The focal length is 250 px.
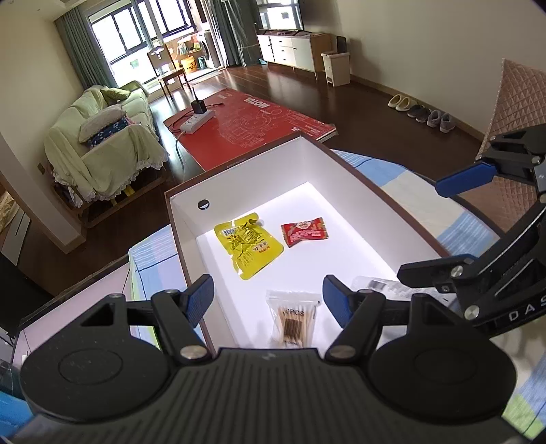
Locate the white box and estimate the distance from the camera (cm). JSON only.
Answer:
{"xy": [341, 191], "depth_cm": 36.9}

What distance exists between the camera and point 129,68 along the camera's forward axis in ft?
10.609

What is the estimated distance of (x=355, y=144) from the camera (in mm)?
1725

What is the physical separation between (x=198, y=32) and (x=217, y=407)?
5025mm

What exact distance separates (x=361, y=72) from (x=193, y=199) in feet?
8.784

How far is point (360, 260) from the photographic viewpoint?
1.159 ft

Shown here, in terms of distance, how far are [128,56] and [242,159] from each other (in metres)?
4.397

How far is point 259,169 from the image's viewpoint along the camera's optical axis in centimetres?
41.5

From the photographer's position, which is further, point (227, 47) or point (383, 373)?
point (227, 47)

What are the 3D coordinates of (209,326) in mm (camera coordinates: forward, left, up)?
(246, 63, -112)

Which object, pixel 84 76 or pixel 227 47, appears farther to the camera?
pixel 227 47

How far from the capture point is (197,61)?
3.904m

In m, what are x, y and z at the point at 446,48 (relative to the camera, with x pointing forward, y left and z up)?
(1.245, -1.337, 1.289)

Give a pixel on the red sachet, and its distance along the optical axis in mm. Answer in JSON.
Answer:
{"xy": [304, 232], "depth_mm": 394}

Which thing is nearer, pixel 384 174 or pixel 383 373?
pixel 383 373

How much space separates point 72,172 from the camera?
143.7 centimetres

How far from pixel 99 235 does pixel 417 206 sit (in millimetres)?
2053

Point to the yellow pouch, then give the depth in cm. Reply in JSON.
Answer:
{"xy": [248, 244], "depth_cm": 40.2}

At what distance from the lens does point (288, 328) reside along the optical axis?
292 millimetres

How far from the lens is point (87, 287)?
0.440 metres
